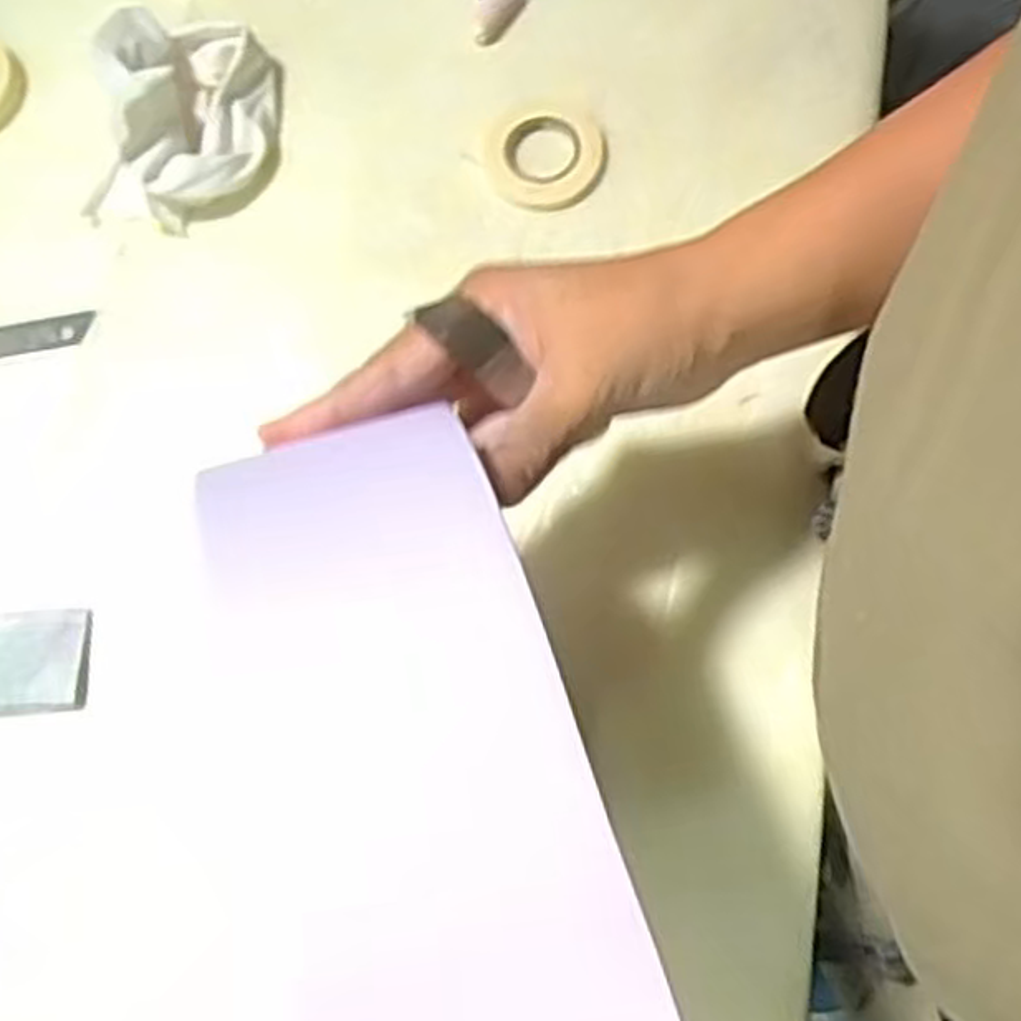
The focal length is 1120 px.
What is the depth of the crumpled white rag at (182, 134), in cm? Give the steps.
Opposite edges: (182, 28), (182, 234)
Real size ≈ 9.2 cm
Size in the image = 234 - 28 = 206 px
Distance = focal length × real size / size in the image = 1120 × 9.2 / 206 = 50.0 cm
